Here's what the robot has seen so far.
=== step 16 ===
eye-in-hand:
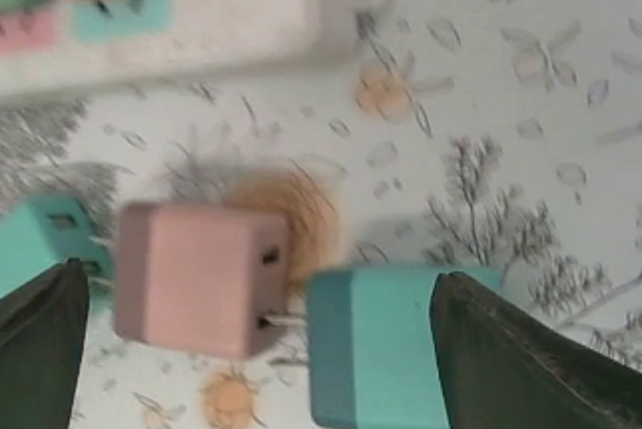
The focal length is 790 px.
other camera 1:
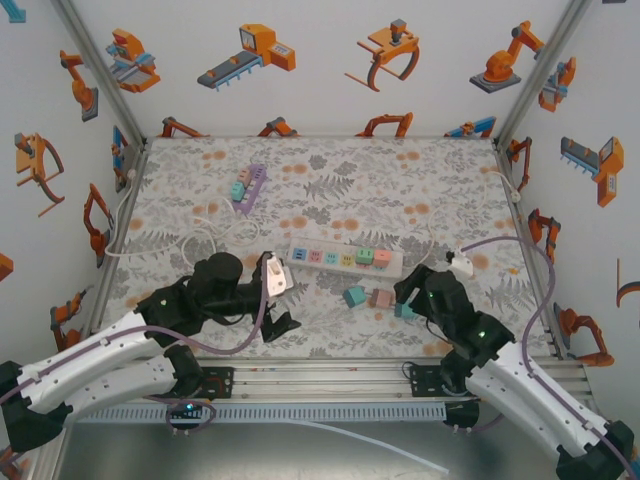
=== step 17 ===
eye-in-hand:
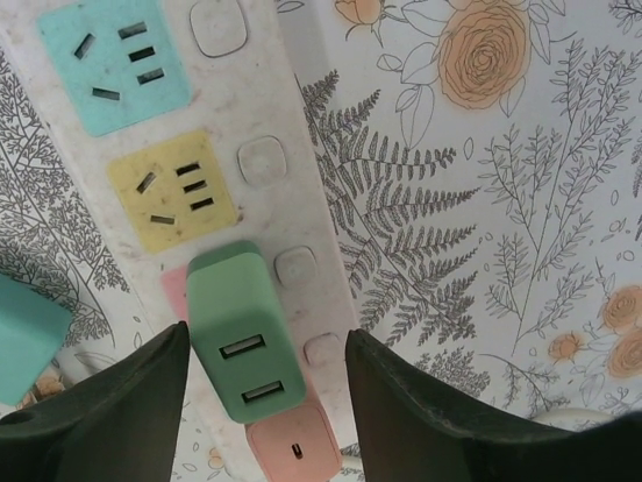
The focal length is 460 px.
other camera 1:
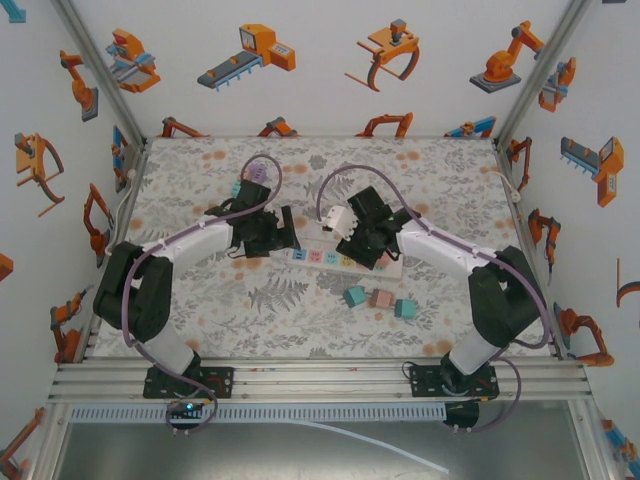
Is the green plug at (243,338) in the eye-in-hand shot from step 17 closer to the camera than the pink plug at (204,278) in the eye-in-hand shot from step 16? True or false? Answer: True
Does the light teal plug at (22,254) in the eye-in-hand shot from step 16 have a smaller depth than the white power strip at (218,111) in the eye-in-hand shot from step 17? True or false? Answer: False
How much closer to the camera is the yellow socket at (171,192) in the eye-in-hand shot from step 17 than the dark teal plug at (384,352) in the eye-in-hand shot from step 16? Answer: 1.5 inches
